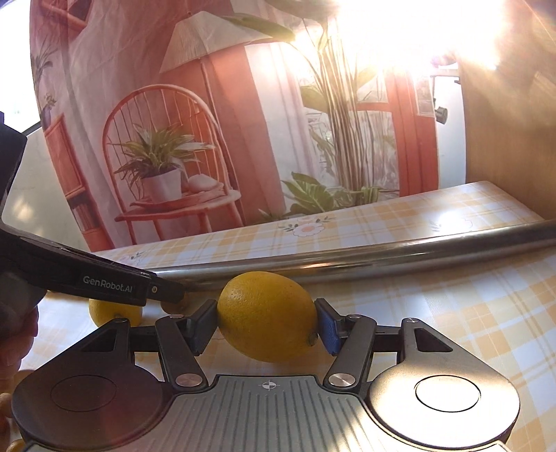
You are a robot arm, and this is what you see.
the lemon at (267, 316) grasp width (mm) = 51
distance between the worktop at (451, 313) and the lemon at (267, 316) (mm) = 138
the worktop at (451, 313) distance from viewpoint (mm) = 150
